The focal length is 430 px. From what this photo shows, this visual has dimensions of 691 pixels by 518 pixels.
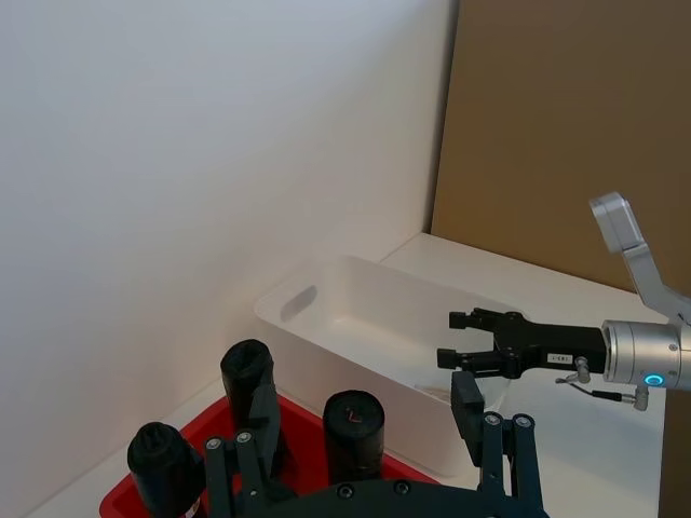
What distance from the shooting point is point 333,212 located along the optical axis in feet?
2.230

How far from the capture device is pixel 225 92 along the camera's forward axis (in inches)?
17.73

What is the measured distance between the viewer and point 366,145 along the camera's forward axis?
0.702 m

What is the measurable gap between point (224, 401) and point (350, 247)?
1.234 ft

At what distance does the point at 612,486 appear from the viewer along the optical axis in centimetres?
45.7

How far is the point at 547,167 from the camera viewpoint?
78.8cm

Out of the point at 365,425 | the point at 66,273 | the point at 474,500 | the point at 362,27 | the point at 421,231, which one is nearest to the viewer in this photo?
the point at 474,500

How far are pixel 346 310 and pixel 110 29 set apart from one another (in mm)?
472

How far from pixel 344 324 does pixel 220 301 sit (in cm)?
21.1

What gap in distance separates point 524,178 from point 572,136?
11.1 cm

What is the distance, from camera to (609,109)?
704 millimetres

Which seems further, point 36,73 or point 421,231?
point 421,231

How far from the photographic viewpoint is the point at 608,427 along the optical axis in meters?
0.524

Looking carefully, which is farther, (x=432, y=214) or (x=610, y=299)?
(x=432, y=214)

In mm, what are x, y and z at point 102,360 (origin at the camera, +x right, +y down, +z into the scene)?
(-246, 109, 424)

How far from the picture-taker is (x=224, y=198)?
0.492 metres

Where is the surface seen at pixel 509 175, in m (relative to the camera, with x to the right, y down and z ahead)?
(0.316, -0.151, 0.831)

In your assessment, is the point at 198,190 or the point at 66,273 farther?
the point at 198,190

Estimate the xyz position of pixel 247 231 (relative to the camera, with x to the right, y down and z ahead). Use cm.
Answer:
(-12.6, -2.7, 54.0)

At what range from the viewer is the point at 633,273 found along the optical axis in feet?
1.146

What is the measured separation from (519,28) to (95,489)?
895mm

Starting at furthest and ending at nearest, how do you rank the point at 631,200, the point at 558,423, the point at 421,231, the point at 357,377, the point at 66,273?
the point at 421,231 → the point at 631,200 → the point at 558,423 → the point at 357,377 → the point at 66,273

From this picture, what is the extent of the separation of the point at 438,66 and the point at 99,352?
747mm
